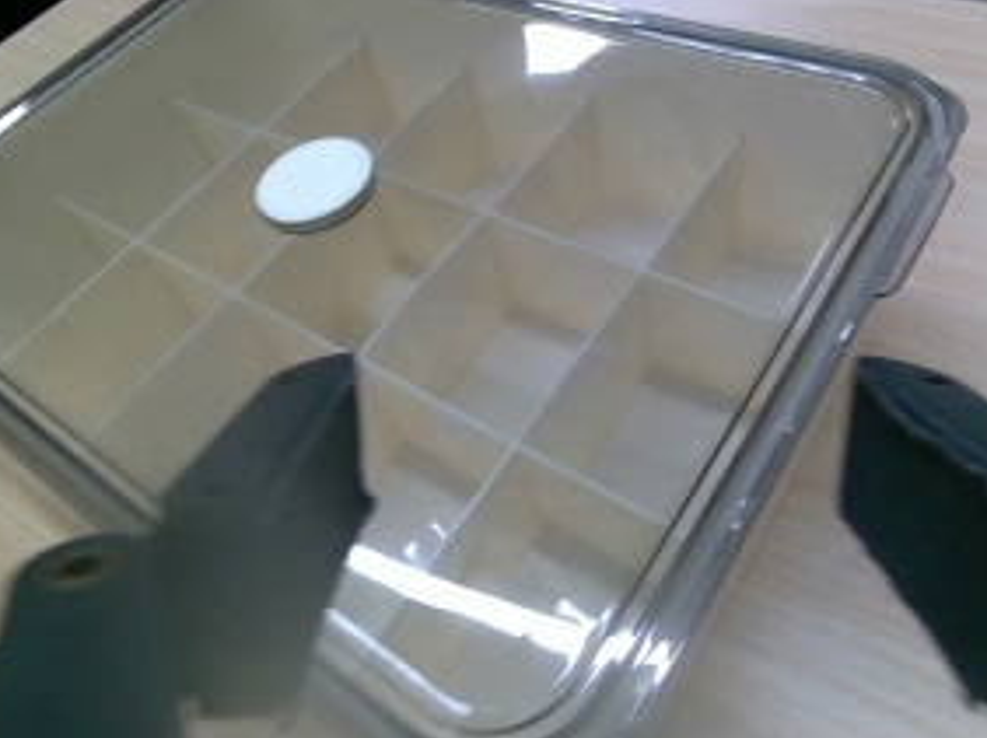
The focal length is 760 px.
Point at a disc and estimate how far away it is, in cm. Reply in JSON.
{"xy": [316, 176], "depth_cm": 21.6}
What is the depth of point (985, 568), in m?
0.07
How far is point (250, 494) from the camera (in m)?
0.07
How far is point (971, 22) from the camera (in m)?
0.32
